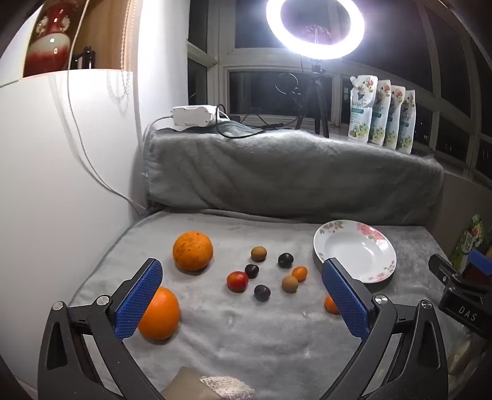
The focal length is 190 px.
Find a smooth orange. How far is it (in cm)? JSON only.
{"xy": [157, 324], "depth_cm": 17.8}
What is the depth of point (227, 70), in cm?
93.8
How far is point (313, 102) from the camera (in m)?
0.436
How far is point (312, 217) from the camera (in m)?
0.434
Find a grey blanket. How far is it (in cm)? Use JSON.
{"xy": [287, 174], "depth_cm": 38.6}
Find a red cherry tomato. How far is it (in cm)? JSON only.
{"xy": [238, 279], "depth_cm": 27.4}
